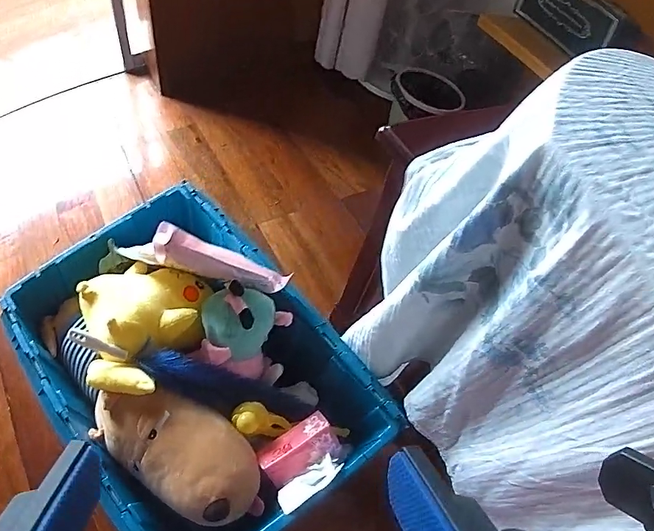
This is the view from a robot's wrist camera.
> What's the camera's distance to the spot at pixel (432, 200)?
497mm
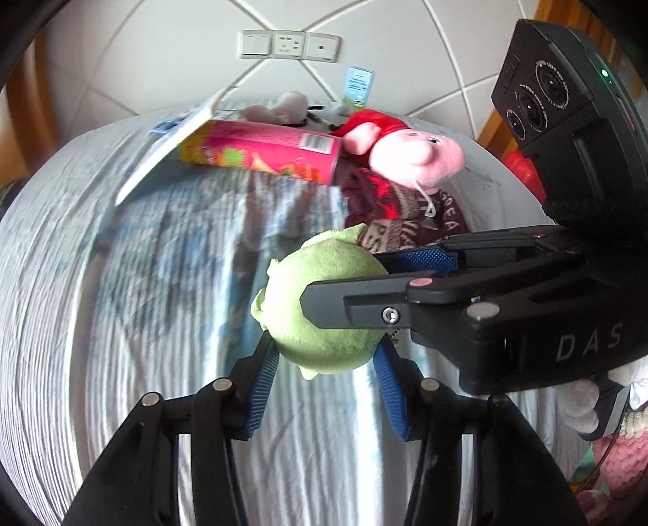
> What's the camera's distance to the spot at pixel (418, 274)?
74mm
